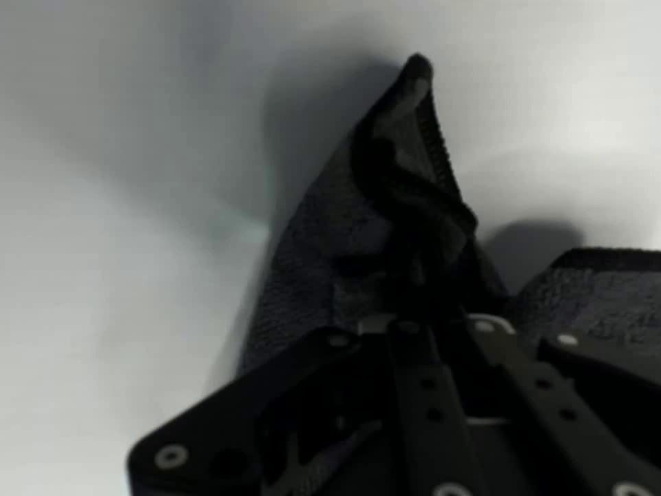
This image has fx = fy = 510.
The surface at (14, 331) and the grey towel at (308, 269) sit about 11.4 cm from each other.
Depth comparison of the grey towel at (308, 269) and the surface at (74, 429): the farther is the surface at (74, 429).
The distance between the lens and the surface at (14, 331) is 18.5 cm.
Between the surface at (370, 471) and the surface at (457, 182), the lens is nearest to the surface at (370, 471).
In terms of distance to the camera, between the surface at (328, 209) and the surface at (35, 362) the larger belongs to the surface at (35, 362).
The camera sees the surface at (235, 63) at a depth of 16.2 cm.
